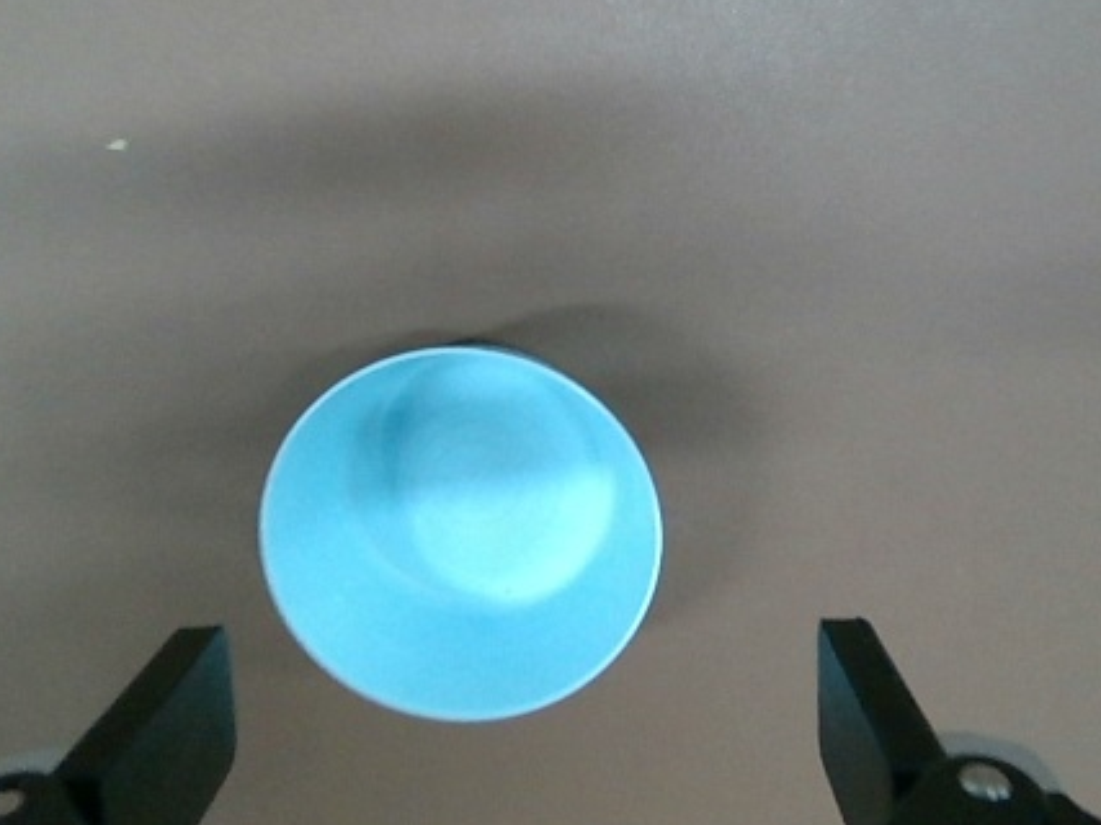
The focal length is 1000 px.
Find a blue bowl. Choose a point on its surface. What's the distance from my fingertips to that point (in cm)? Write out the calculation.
Where the fingertips would meet: pixel (526, 643), depth ≈ 16.4 cm
Blue bowl: pixel (462, 509), depth ≈ 34.7 cm
Forward = object depth - fingertip depth = 34.7 - 16.4 = 18.3 cm
Right of the fingertips ≈ -3.4 cm
Down from the fingertips ≈ 2.0 cm
Total distance = √(forward² + right² + down²) = √(18.3² + (-3.4)² + 2.0²) = 18.7 cm
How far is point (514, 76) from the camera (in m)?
0.32
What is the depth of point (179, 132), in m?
0.32
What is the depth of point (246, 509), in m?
0.35
